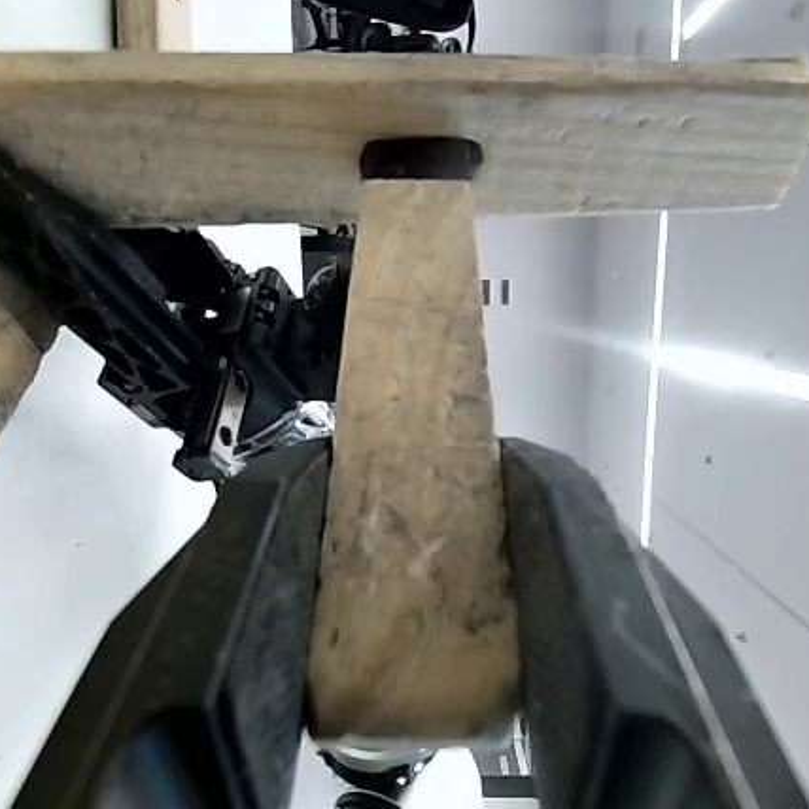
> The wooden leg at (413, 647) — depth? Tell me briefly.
The distance from the camera to the wooden leg at (413, 647) is 8 centimeters.
